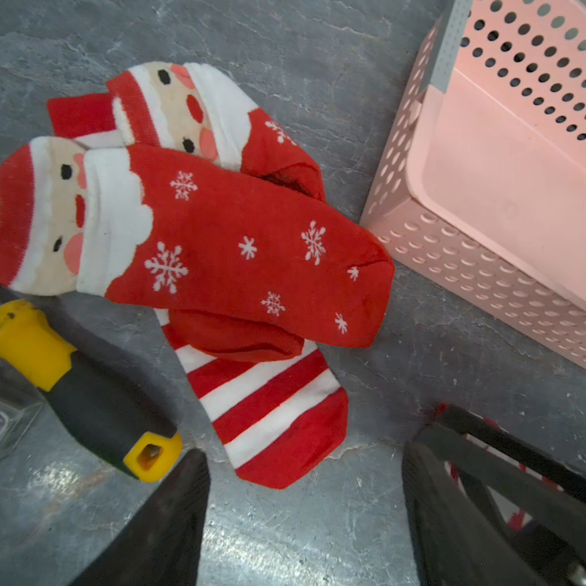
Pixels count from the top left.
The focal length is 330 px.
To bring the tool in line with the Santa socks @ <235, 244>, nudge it left.
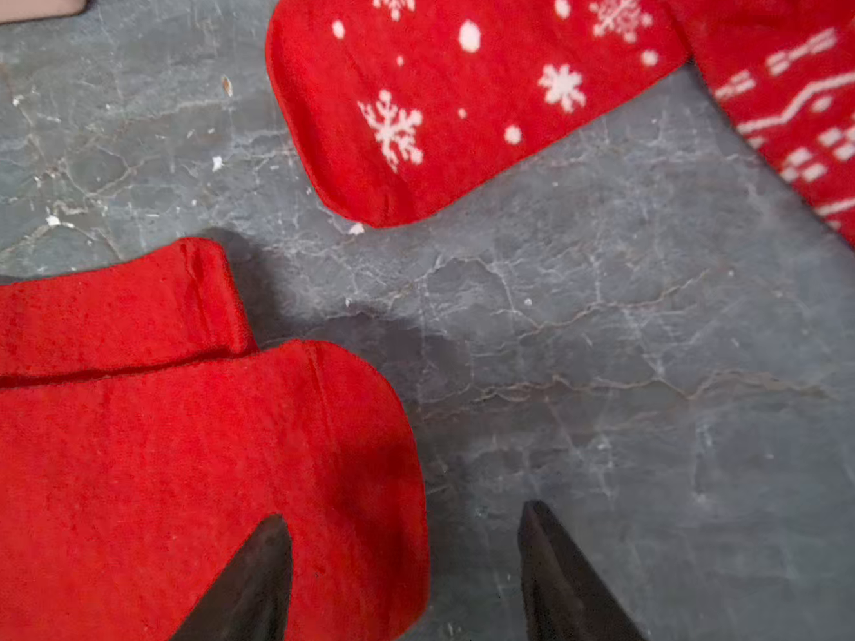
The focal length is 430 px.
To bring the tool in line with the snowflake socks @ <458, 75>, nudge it right.
